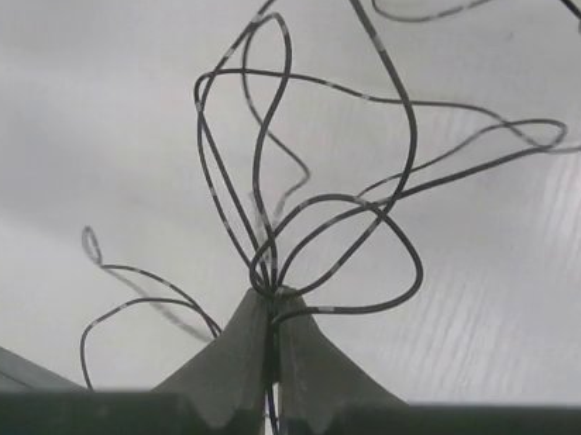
Work out how far the surface at (x=220, y=51) is from the camera's viewpoint.
28.6 centimeters.

Give me the depth of the surface at (x=85, y=283).
34.0 centimeters.

please estimate depth for the surface at (x=409, y=183)
26.0 centimeters.

Check whether the distance from the camera to the surface at (x=478, y=172) exceeds 17 centimeters.
Yes.

Is the surface at (x=98, y=347) located more distant from the camera compared to the surface at (x=442, y=265)?
Yes.

